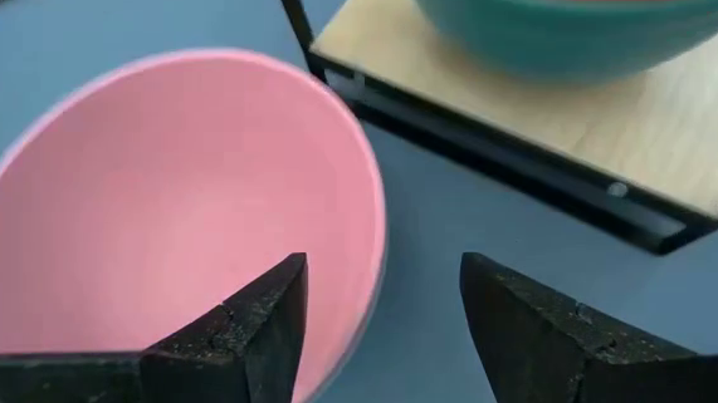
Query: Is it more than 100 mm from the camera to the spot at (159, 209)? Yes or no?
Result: yes
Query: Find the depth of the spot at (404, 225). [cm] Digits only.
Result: 20.6
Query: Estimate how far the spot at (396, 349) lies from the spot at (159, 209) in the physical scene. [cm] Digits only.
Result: 12.6
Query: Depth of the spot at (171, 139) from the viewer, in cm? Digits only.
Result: 18.1
